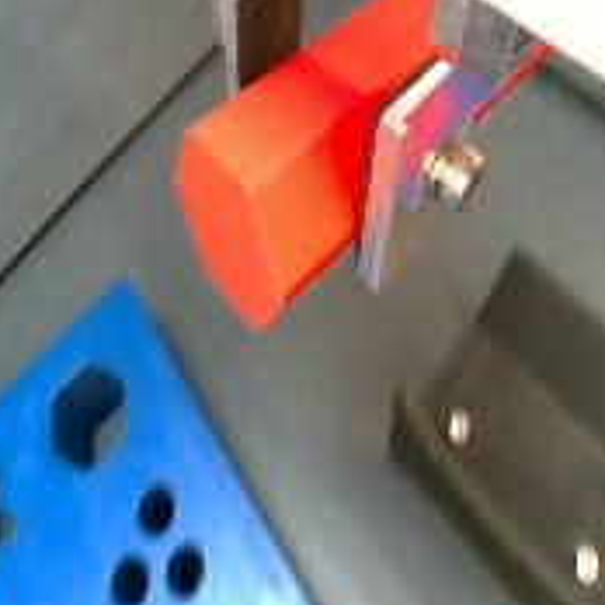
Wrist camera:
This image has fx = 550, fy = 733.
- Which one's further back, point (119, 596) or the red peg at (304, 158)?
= point (119, 596)
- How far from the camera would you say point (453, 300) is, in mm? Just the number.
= 331
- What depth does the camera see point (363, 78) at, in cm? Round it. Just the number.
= 13
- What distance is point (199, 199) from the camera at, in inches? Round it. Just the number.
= 5
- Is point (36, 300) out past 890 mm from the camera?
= no
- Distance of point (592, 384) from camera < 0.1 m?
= no
